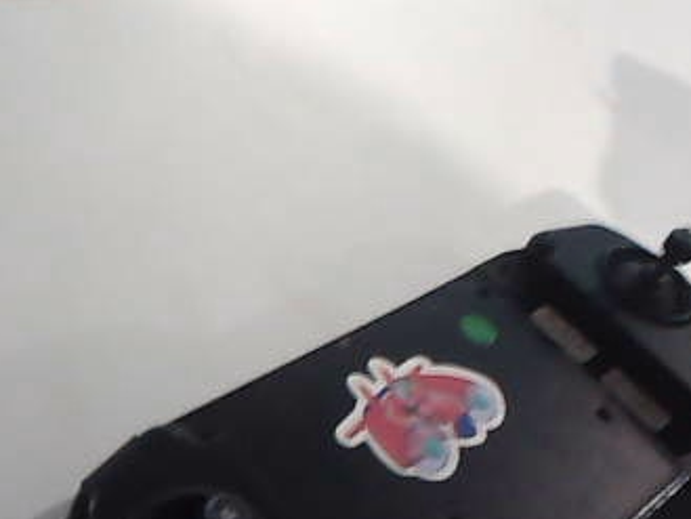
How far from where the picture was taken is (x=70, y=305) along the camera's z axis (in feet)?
0.836

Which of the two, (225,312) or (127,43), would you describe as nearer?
(225,312)

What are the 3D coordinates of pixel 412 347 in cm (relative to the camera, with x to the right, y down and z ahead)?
(1.8, 2.4, 26.4)

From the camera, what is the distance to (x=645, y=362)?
286 mm

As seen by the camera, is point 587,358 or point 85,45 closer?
point 587,358

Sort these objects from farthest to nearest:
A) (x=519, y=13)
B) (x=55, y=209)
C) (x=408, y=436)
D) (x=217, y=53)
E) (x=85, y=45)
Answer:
(x=519, y=13) → (x=217, y=53) → (x=85, y=45) → (x=55, y=209) → (x=408, y=436)

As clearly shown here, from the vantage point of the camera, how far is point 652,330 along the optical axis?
0.957ft

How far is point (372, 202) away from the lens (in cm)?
33.7

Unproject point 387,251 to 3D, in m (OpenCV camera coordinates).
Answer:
(0.014, -0.003, 0.325)

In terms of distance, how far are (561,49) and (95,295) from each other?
0.286m

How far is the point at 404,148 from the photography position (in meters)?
0.364

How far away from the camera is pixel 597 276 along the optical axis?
0.300 metres

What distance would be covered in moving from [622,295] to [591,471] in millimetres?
61

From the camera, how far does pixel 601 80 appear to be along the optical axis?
0.459m

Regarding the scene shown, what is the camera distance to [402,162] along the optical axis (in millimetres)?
358

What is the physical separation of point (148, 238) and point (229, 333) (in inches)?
1.52

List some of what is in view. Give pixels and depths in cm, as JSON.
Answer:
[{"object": "red sticker", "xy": [425, 412], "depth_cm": 25.0}]

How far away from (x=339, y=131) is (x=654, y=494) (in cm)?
16.4
